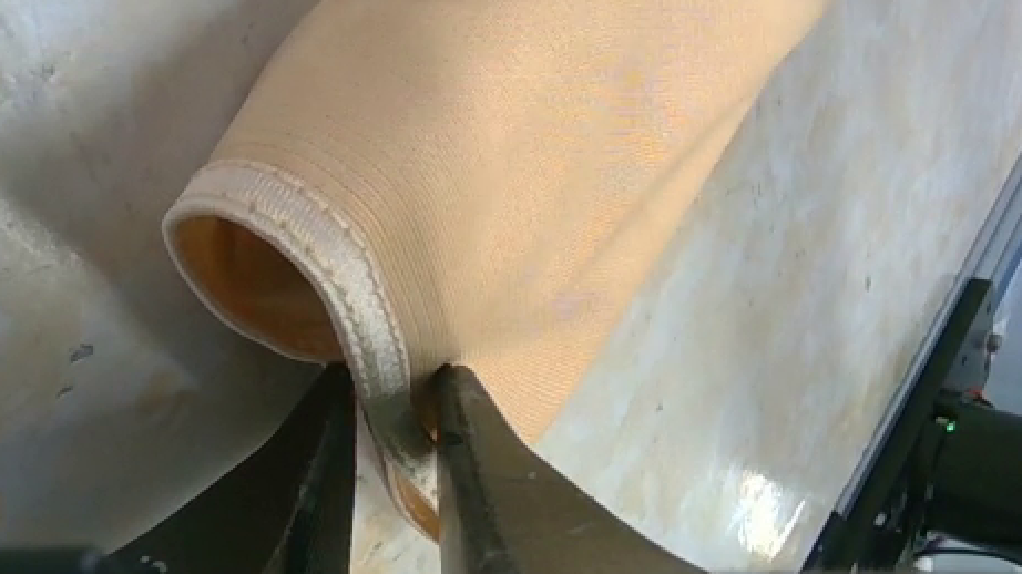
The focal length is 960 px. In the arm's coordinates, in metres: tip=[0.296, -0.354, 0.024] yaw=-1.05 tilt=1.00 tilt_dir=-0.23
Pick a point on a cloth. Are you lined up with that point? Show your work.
Cloth: pixel (422, 222)
Going straight down, the gripper lands at: (353, 377)
Gap right in the picture ≈ -0.008 m (measured parallel to the ground, though from here the point appears right of the landing spot)
Gap up in the picture ≈ 0.029 m
Picture right, in the arm's axes = (cos(yaw), sin(yaw)) = (cos(-1.05), sin(-1.05)) = (0.498, -0.867)
Picture up, in the arm's axes = (-sin(yaw), cos(yaw)) = (0.867, 0.498)
Move = gap right × picture right + gap up × picture up = -0.008 × (0.498, -0.867) + 0.029 × (0.867, 0.498) = (0.021, 0.021) m
New position = tip + move = (0.296, -0.354) + (0.021, 0.021) = (0.317, -0.333) m
Length of the move = √(0.021² + 0.021²) = 0.030 m
Lined up (within 0.02 m)? 0.030 ≥ 0.02, so no
